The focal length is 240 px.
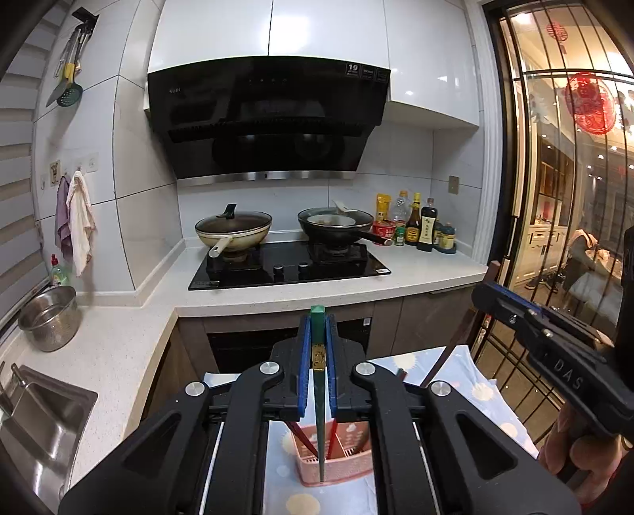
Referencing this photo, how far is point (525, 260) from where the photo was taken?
207.0 cm

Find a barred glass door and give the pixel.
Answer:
[555, 197]

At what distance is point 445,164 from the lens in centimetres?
118.6

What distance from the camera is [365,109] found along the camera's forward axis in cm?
78.9

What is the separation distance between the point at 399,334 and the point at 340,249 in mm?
437

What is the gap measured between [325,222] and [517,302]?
35.24 inches

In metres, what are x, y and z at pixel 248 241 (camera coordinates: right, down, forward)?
(-0.257, -0.059, 0.877)

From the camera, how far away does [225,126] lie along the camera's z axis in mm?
785

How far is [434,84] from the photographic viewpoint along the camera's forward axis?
75.3cm

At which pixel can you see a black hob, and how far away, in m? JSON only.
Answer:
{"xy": [289, 265], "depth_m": 0.961}

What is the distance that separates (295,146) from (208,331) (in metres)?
0.831

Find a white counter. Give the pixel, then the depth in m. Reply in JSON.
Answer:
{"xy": [317, 293], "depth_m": 0.783}

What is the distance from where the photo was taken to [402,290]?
82.6 centimetres

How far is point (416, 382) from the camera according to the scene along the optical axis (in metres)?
0.493

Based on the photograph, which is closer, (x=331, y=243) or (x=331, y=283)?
(x=331, y=283)

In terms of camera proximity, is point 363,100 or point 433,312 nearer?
point 363,100

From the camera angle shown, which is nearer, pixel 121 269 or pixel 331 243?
pixel 121 269

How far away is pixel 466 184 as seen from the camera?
104.3cm

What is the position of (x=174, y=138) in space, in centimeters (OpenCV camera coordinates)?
(-59.2, -49.2, 79.2)

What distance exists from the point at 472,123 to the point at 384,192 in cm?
63.3

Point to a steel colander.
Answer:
(49, 317)

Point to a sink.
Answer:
(35, 427)

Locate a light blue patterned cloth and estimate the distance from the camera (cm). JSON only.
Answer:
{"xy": [468, 380], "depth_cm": 47.3}
